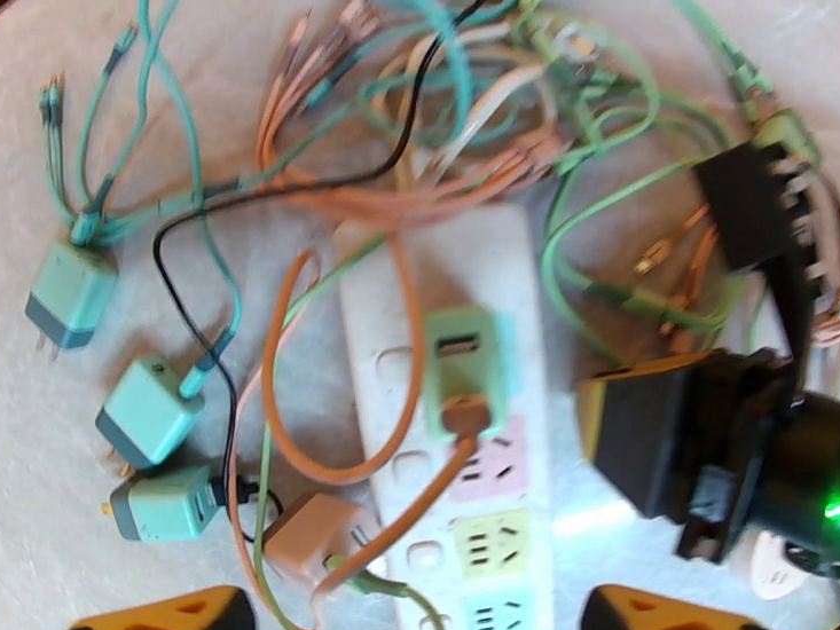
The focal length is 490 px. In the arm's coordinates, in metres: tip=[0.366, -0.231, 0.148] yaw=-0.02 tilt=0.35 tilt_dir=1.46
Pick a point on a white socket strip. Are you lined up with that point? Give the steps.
White socket strip: at (478, 557)
Going straight down, the gripper lands at: (405, 452)
Gap right in the image ≈ 0.033 m
Gap up in the image ≈ -0.051 m
Image right, in the arm's axes = (cos(yaw), sin(yaw)) = (cos(-0.02), sin(-0.02)) = (1.000, -0.020)
Image up, in the arm's axes = (-sin(yaw), cos(yaw)) = (0.020, 1.000)
Move = gap right × image right + gap up × image up = 0.033 × (1.000, -0.020) + (-0.051) × (0.020, 1.000) = (0.032, -0.052) m
Target = tip + move = (0.366, -0.231) + (0.032, -0.052) = (0.398, -0.283) m
Distance to move = √(0.032² + (-0.052)²) = 0.061 m
Lined up (within 0.02 m)? 0.061 ≥ 0.02, so no
